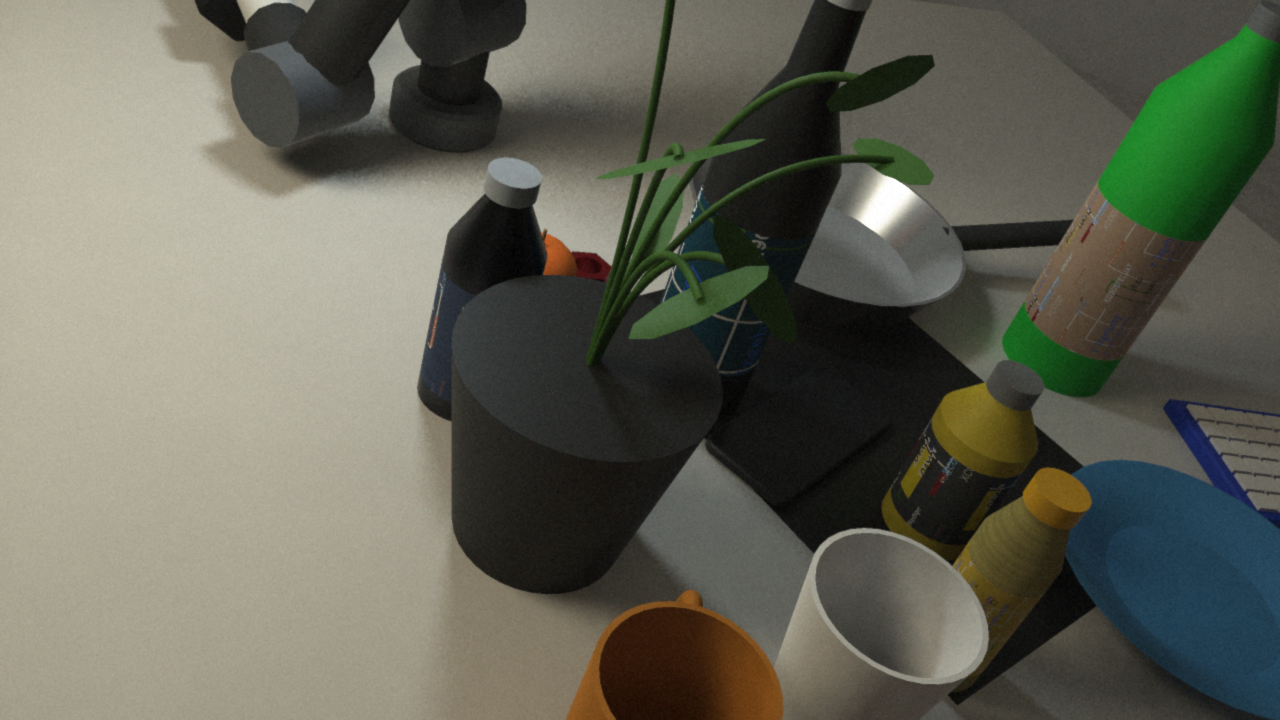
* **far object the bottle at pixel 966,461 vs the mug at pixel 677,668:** the bottle
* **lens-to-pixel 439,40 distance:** 872 millimeters
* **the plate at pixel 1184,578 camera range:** 766 millimeters
